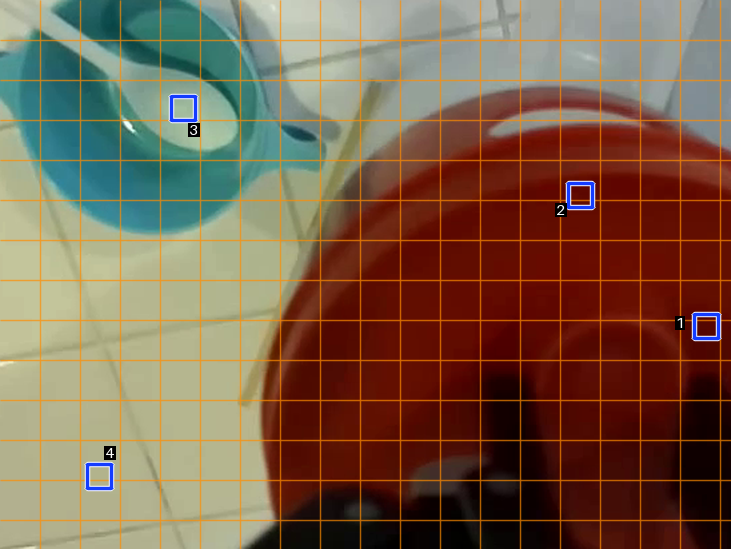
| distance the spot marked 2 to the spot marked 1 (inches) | 1.2 |
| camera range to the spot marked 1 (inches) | 6.3 |
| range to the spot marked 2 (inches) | 6.0 |
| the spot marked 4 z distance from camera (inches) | 20.9 |
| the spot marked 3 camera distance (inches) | 17.0 |
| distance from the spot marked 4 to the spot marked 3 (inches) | 8.5 |
